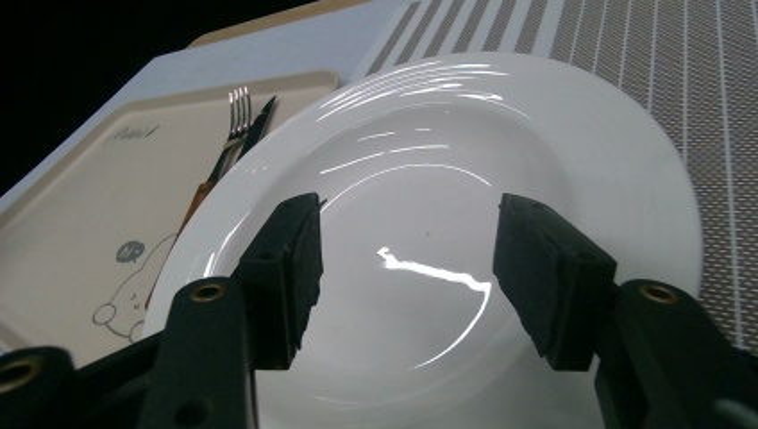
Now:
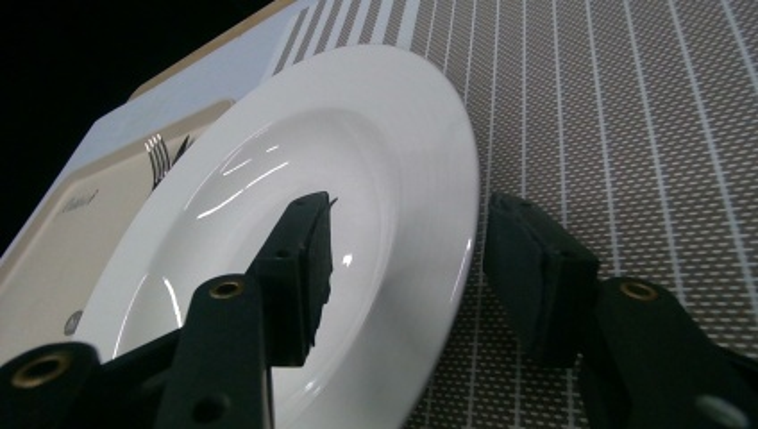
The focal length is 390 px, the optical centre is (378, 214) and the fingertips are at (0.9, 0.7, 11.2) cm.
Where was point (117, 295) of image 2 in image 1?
[211, 236]
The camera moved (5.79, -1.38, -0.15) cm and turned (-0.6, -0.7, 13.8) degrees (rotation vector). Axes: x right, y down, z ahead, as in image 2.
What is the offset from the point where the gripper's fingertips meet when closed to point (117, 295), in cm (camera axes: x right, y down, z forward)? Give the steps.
In image 1: (211, 236)
Lens distortion: small
Without the rotation = (211, 236) rotated by (0.6, 0.7, -13.8) degrees = (226, 270)
Disparity in x = 226 - 117 = 109 px
Pixels from centre = 226 - 378 = -152 px
Depth = (focal length · move right - pixels from centre · move ahead) / disparity = (390 · 5.79 - (-152) · (-0.15)) / 109 = (2258.1 - 22.8) / 109 = 2235.3 / 109 = 20.5 cm
Right of the camera ≈ -13.9 cm
Down from the camera ≈ 4.4 cm
From the fingertips = (right, down, depth) - fingertips = (-13.9, 4.4, 20.5) - (0.9, 0.7, 11.2) = (-14.8, 3.7, 9.3) cm
Between the fingers? no
